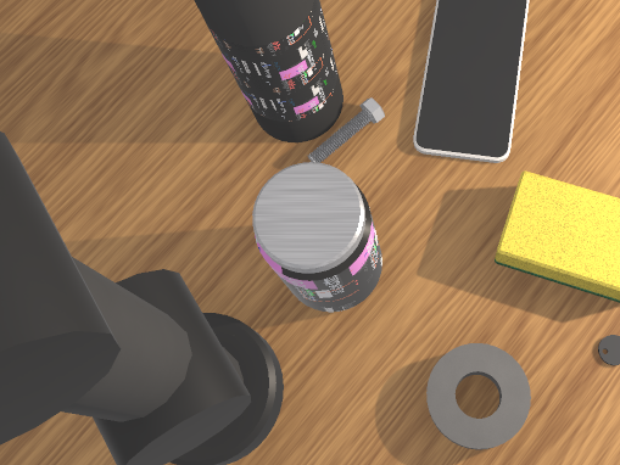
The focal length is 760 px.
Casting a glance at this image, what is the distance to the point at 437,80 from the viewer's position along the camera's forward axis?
0.612 metres

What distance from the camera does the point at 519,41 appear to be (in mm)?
611

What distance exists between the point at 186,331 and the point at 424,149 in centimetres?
25.6

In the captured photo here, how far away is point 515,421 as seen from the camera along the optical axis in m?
0.515

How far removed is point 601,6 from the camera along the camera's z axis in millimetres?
618

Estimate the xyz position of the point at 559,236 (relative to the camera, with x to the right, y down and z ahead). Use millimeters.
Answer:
(179, 3, 534)

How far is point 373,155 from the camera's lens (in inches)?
24.04

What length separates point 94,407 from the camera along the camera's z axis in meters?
0.352

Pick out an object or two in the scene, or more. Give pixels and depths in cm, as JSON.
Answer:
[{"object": "sponge", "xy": [577, 237], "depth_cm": 53.1}, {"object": "bolt", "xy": [348, 129], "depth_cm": 60.5}, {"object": "phone", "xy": [472, 72], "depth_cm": 60.9}]

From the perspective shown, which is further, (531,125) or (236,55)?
(531,125)

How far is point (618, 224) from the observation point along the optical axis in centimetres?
52.9

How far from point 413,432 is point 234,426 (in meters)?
0.126

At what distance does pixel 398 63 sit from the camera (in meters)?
0.631

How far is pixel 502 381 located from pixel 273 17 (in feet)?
0.944

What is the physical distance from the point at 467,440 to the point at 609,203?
0.196 meters

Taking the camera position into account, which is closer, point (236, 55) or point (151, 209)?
point (236, 55)

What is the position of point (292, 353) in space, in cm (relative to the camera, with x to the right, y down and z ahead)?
(-1.2, 9.0, 57.4)
